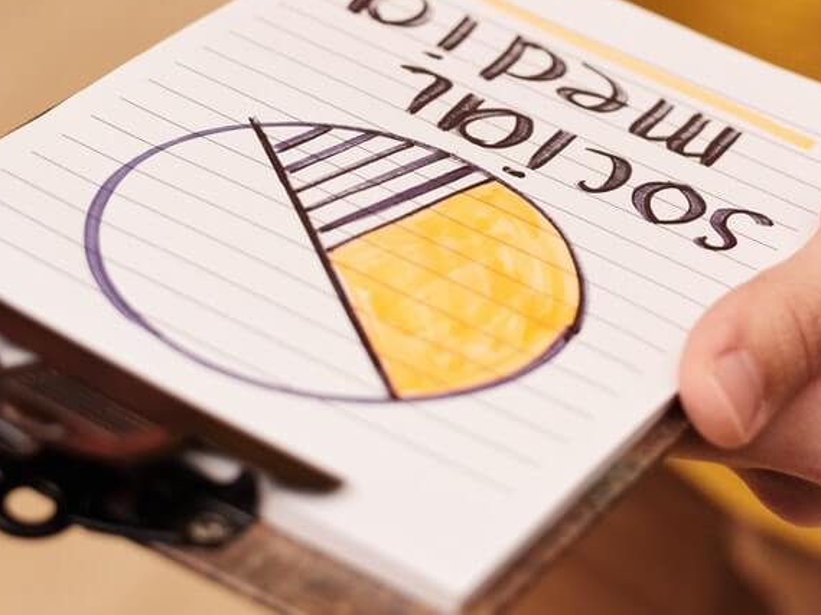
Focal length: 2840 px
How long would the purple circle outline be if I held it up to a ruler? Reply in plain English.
around 0.109 meters
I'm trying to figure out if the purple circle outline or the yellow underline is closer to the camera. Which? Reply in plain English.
The purple circle outline is closer to the camera.
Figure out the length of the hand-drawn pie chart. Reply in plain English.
Maybe 0.108 meters.
